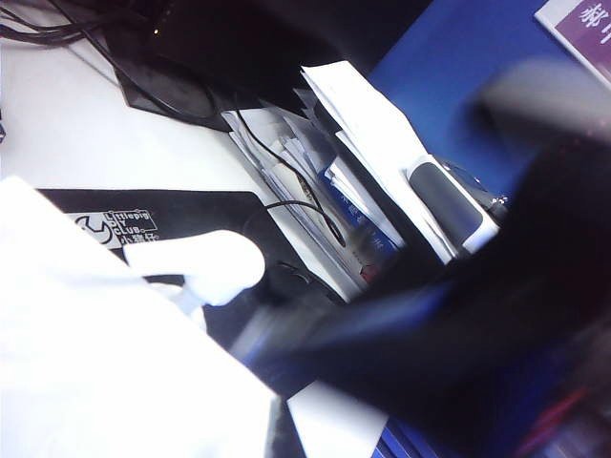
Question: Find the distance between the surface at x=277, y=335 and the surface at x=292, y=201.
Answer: 31.5 cm

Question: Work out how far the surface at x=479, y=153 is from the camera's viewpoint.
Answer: Its depth is about 65.2 cm.

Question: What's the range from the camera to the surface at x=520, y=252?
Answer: Estimated at 15.6 cm.

